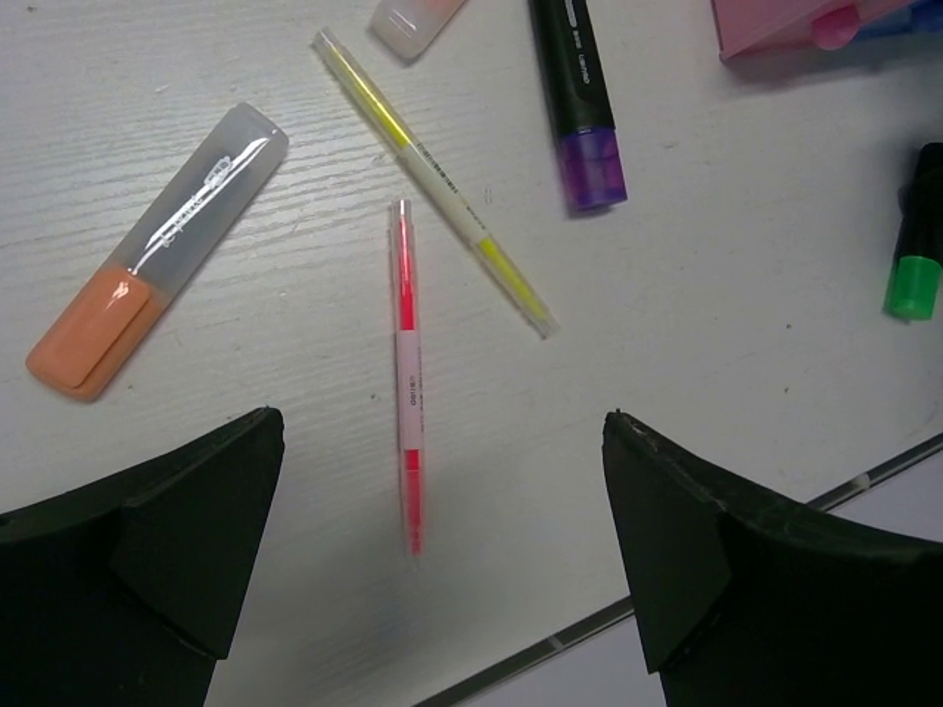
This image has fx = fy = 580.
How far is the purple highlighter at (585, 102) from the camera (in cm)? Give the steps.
Real span ≈ 2.5 cm
Edge pixels: (549, 109), (607, 98)
Span in pixels = √((607 − 549)² + (109 − 98)²) = 59 px
Depth = focal length × real span ÷ span in pixels = 580 × 2.5 ÷ 59 = 24.6 cm
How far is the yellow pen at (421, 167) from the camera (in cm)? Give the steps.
Real span ≈ 15.3 cm
Edge pixels: (317, 34), (552, 333)
Span in pixels = √((552 − 317)² + (333 − 34)²) = 380 px
Depth = focal length × real span ÷ span in pixels = 580 × 15.3 ÷ 380 = 23.4 cm
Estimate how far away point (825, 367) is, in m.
0.33
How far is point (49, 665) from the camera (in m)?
0.07
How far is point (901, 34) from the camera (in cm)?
31.6
